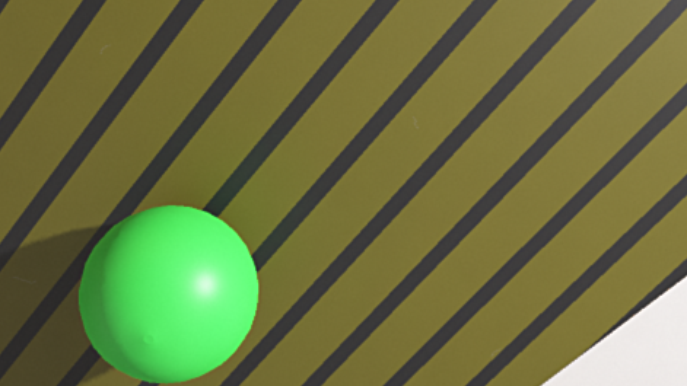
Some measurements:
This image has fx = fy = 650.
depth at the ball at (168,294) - 22cm
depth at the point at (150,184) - 27cm
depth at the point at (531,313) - 30cm
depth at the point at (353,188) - 27cm
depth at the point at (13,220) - 28cm
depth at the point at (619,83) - 26cm
